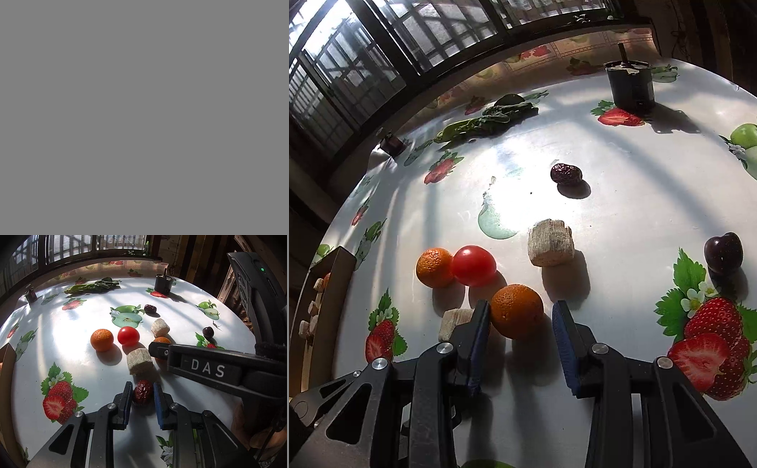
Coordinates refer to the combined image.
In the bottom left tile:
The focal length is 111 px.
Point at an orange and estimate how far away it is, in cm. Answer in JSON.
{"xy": [101, 339], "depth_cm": 13.9}
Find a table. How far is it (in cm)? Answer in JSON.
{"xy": [71, 342], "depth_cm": 15.6}
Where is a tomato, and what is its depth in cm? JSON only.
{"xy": [128, 336], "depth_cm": 15.0}
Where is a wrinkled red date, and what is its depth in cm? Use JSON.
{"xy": [143, 394], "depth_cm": 11.0}
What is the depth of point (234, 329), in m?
0.238
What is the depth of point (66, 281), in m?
0.356
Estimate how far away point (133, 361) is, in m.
0.121
